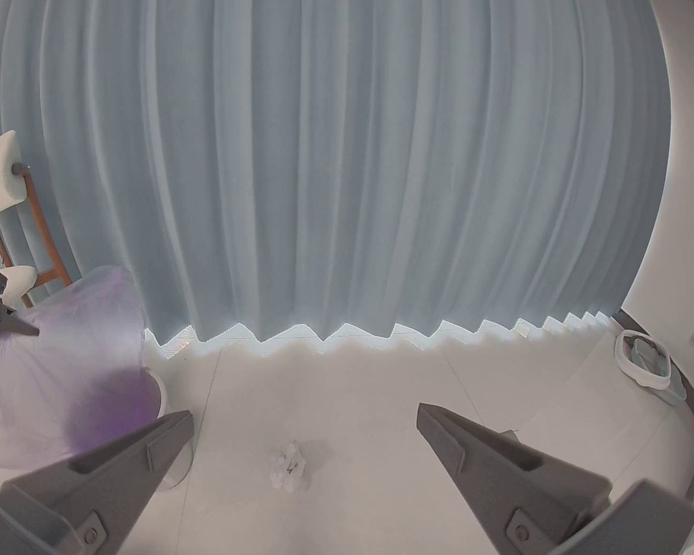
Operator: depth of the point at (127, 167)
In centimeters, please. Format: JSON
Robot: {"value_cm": 43.9}
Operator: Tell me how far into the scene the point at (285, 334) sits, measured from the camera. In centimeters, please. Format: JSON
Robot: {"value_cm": 85.6}
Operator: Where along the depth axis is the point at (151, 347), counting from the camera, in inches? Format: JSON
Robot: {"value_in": 26.8}
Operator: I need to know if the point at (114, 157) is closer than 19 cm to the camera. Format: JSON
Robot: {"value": false}
